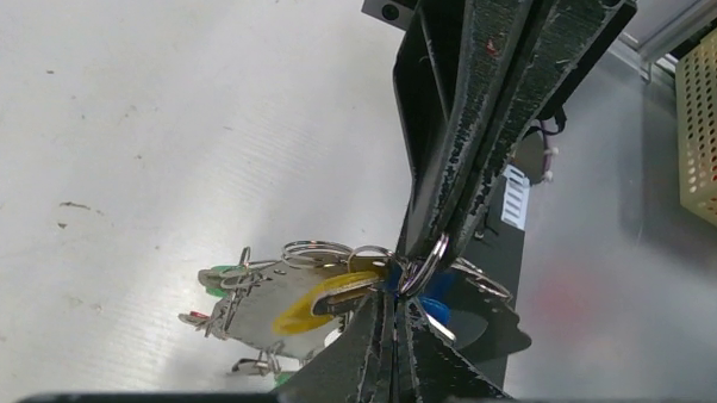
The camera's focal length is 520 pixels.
If I wanted my jaws lined up with the yellow-tagged key at pixel (343,289), how far would I slide sideways? (Unit: millimetres) Use signs: + is right. -> -16
What distance is the yellow-tagged key at pixel (343,289) from the camera at? (Unit: millimetres) -> 157
gripper has to go right for the yellow tag at pixel (298,320)? (yes/no) -> No
please estimate depth for the yellow tag at pixel (298,320)
(Unit: millimetres) -> 165
